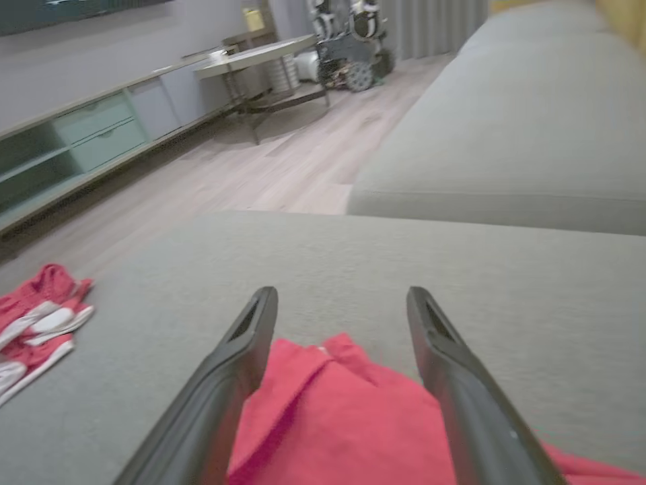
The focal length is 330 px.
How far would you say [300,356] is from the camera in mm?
209

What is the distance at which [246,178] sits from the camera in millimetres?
1727

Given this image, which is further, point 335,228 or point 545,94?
point 545,94

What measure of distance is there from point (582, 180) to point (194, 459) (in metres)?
0.542

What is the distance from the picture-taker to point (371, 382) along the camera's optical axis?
187 millimetres

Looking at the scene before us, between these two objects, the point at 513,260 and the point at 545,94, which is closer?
the point at 513,260

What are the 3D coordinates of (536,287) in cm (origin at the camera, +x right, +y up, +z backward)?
(17.4, -3.7, -25.9)

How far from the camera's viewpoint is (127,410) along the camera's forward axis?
266 mm

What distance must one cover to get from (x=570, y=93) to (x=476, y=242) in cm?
53.0

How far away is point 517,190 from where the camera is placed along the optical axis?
46.1 cm

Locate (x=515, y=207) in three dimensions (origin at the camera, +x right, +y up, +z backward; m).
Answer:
(0.271, 0.050, -0.459)

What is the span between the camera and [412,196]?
0.535 meters

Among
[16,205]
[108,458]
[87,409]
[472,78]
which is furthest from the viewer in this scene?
[16,205]

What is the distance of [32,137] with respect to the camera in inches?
72.14

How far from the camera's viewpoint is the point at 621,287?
0.785 feet

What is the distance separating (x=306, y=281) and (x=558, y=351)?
221mm

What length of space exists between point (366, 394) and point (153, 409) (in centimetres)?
18.7

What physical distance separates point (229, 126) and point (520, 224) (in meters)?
2.577

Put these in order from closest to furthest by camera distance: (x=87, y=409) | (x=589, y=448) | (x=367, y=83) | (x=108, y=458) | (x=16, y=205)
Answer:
(x=589, y=448) → (x=108, y=458) → (x=87, y=409) → (x=16, y=205) → (x=367, y=83)

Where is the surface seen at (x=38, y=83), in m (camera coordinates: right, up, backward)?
(-1.568, 0.876, -1.900)

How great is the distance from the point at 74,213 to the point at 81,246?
0.502 metres

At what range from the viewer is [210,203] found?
1575mm

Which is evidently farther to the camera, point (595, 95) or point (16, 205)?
point (16, 205)
